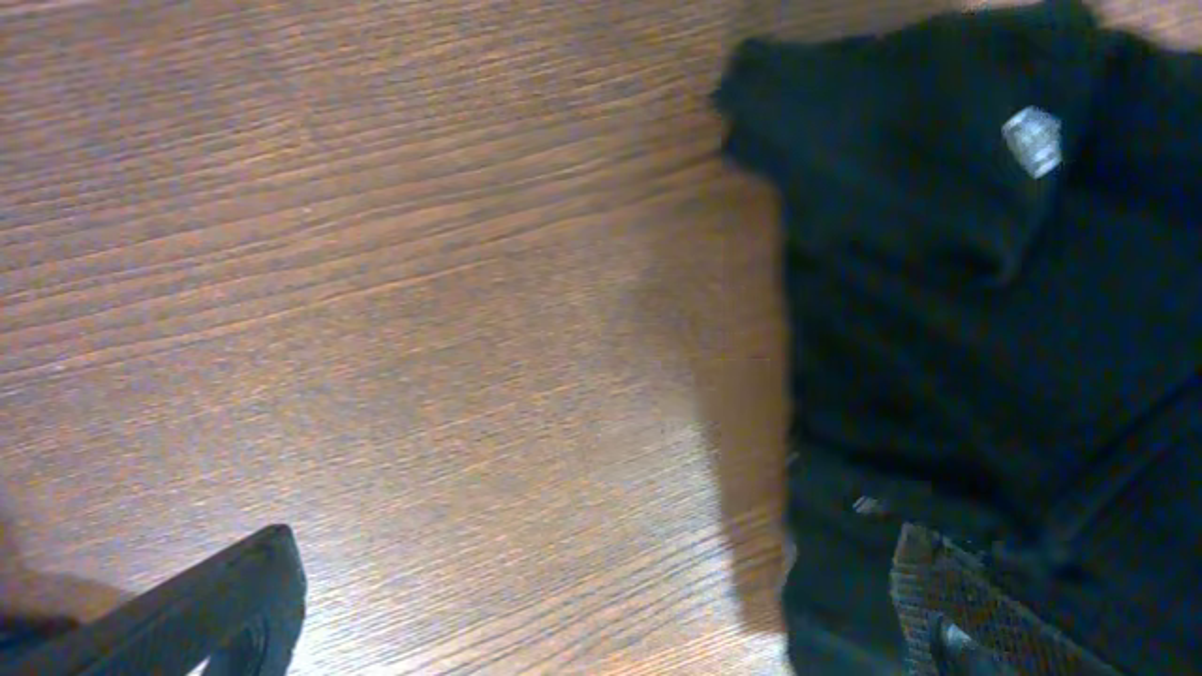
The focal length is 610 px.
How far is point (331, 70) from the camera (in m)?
0.194
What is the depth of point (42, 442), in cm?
19.7
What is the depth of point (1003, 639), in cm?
7.0
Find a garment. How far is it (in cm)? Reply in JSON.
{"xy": [990, 265], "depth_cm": 20.6}
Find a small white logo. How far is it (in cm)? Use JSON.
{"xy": [1033, 128], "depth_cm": 20.0}
